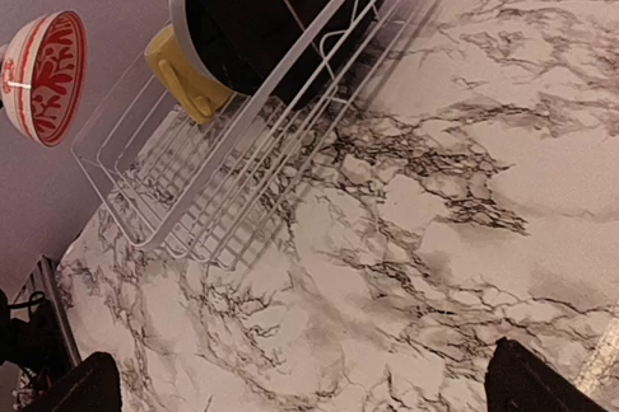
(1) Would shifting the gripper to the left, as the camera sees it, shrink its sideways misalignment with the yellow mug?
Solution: Yes.
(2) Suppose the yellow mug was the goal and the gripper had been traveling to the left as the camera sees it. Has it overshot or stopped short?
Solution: Stopped short.
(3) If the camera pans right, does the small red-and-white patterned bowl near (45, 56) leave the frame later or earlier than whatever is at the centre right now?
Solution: Earlier.
